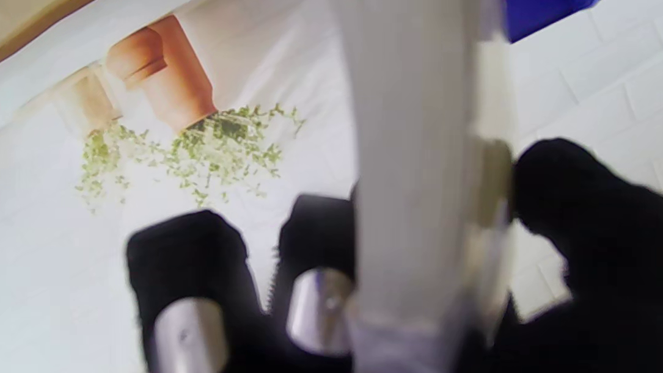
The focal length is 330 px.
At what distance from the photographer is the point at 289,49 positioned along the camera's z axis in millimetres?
398

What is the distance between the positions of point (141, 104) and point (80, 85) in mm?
78

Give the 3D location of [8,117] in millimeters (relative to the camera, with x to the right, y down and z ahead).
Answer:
(-398, -85, 382)

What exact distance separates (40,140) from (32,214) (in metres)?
0.093

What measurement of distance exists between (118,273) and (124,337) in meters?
0.083

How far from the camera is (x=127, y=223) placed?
406mm

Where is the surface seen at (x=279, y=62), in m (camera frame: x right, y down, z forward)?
(-0.064, -0.152, 0.400)

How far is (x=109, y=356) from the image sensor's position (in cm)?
41.4

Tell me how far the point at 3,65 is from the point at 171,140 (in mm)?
225

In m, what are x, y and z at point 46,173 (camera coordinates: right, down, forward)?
(-0.353, -0.016, 0.391)

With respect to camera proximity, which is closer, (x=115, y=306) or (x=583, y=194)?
(x=583, y=194)

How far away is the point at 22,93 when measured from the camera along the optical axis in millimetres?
383

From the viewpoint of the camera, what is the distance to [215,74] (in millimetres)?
396

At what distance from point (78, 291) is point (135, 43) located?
1.038ft

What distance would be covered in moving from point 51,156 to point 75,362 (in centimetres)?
26.1

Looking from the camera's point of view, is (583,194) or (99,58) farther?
(99,58)

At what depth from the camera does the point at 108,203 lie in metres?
0.403

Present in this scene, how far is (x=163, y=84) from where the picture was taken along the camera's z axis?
0.392 m

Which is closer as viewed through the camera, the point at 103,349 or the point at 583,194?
the point at 583,194

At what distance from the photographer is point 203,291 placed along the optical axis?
6.4 centimetres

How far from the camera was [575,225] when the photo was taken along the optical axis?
67 mm
